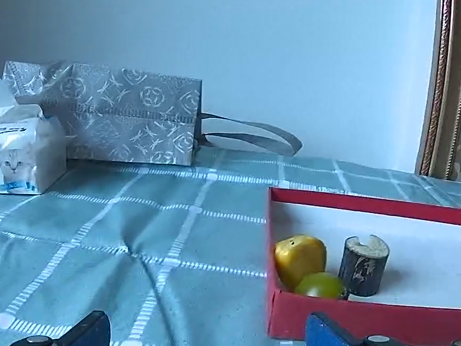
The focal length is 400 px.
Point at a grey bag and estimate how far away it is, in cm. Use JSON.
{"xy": [114, 114], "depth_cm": 50.8}
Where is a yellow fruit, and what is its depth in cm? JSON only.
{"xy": [299, 255], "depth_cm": 26.1}
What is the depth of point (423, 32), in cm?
62.5
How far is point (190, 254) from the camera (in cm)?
32.4
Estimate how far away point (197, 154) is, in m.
0.58
